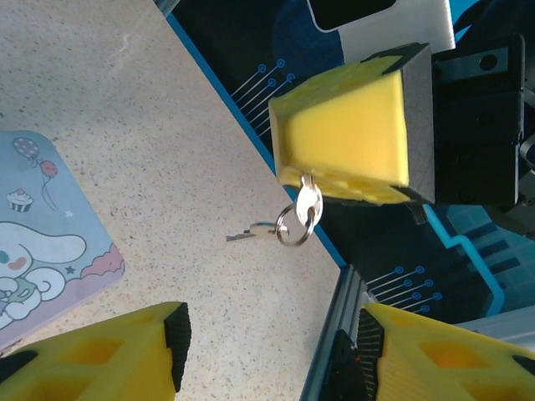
Q1. With pixel columns counted from the left edge, is the centre column minus the tin box at pixel x=38, y=234's column positive or negative?
A1. positive

Q2. Which edge of the photo, right or left, is the tin box at pixel x=38, y=234 nearer to?
A2. left

